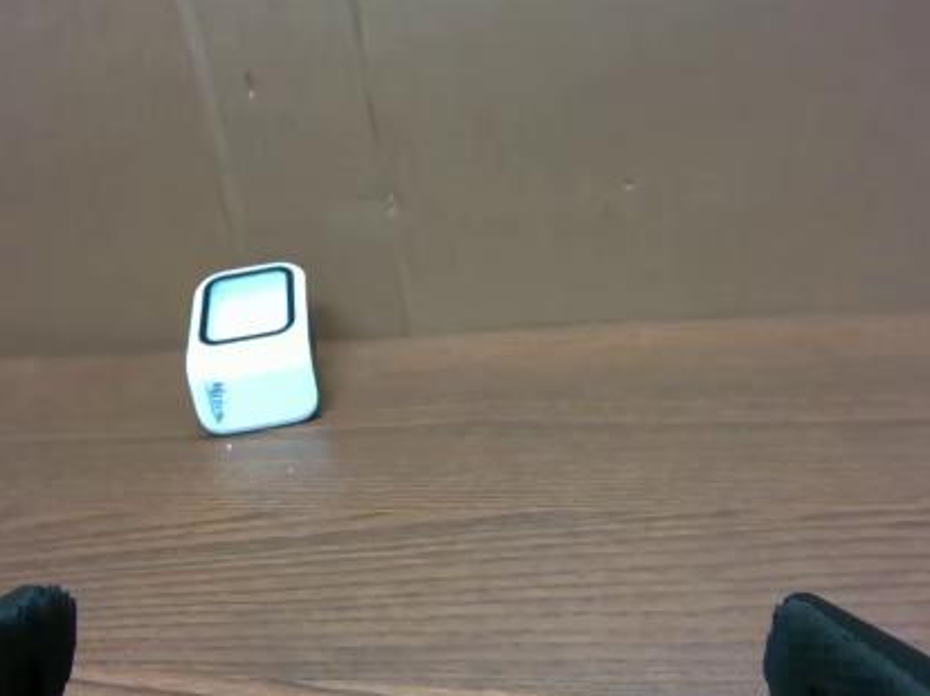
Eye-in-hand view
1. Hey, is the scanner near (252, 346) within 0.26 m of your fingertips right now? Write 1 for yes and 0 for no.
0
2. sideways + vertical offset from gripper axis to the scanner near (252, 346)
left by 0.123 m / down by 0.134 m
